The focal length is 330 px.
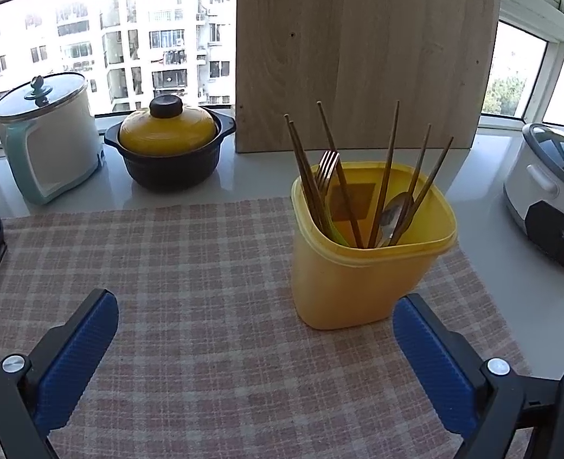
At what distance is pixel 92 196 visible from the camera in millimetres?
453

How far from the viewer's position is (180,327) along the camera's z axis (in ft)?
1.081

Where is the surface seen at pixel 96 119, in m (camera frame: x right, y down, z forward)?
(-0.376, -0.221, 0.580)

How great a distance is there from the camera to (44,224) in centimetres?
39.6

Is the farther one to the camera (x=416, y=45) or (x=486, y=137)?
(x=486, y=137)

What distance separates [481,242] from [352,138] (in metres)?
0.304

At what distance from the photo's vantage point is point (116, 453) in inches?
8.80

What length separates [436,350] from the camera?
0.080m

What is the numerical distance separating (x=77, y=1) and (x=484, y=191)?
2.782 ft

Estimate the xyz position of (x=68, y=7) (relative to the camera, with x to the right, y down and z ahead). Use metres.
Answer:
(-0.381, -0.394, 0.411)

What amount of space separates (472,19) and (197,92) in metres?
0.593

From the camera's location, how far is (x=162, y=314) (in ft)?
1.109

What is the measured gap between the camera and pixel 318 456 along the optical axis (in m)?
0.252

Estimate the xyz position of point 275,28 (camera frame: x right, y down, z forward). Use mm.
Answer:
(-5, -308, 450)

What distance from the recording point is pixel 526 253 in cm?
45.9

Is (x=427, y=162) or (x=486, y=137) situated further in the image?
(x=486, y=137)

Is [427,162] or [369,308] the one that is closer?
[369,308]

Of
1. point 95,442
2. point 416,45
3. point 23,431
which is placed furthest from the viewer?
point 416,45

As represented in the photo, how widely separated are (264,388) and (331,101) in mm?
464

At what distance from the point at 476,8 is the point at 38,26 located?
86.5cm

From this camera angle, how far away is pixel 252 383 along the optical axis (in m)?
0.298

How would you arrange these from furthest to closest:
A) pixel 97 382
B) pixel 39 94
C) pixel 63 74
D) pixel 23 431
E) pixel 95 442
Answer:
1. pixel 63 74
2. pixel 39 94
3. pixel 97 382
4. pixel 95 442
5. pixel 23 431

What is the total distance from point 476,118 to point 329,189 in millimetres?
554
